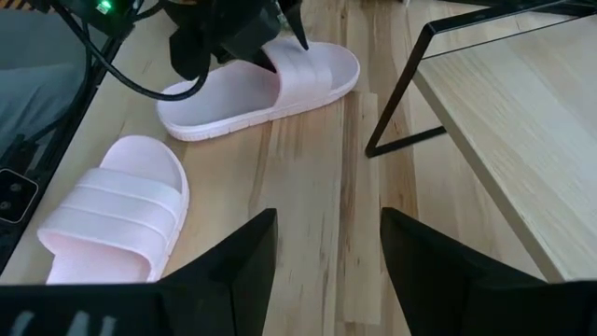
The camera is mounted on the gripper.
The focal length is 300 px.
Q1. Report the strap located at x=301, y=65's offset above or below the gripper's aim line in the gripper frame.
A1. 4.5 centimetres up

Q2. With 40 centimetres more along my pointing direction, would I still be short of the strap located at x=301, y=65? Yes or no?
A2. no

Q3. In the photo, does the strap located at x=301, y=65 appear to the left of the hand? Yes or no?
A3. yes

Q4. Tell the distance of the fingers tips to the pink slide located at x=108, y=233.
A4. 22.2 centimetres

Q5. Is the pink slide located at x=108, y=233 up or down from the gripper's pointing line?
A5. down

